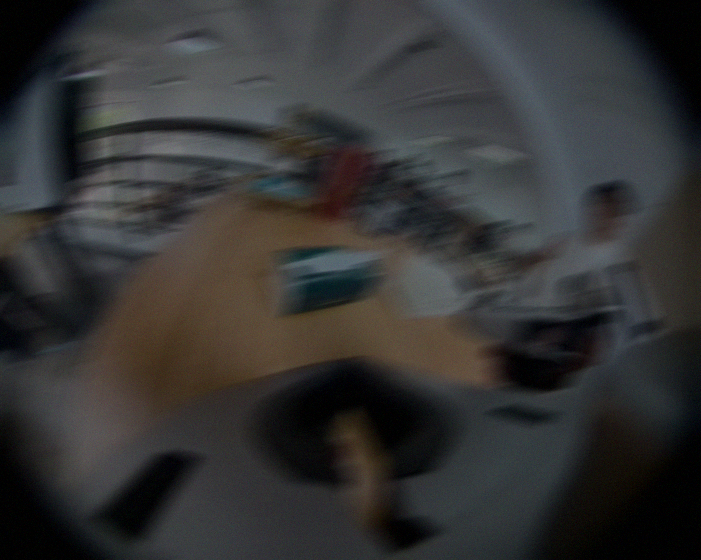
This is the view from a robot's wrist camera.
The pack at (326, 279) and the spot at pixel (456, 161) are 635.8cm apart.
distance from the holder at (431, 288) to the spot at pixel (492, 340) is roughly 23.8cm
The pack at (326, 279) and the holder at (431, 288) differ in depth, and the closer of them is the pack.
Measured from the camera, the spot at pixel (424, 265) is 38.0cm away.
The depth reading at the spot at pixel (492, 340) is 9.8cm.
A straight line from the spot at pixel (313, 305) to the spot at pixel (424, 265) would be 27.8cm long.
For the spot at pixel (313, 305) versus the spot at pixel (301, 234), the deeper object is the spot at pixel (301, 234).
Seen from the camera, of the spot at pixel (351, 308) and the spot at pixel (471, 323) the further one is the spot at pixel (351, 308).
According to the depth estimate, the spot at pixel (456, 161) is 405.9cm from the camera.
